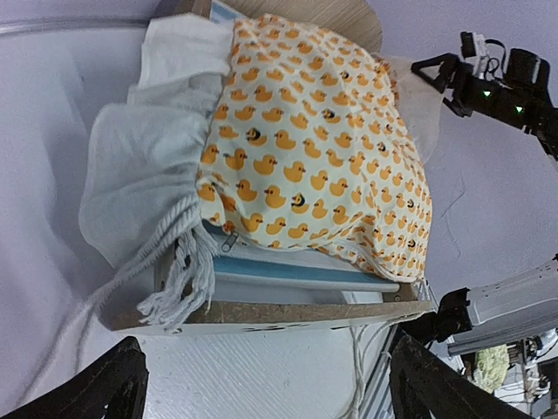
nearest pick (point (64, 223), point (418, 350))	Point (418, 350)
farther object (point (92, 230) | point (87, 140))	Point (87, 140)
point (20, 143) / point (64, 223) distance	9.8 centimetres
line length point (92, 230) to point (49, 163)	12.6 centimetres
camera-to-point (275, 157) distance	21.0 centimetres
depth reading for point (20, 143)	21.9 centimetres
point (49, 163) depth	23.7 centimetres
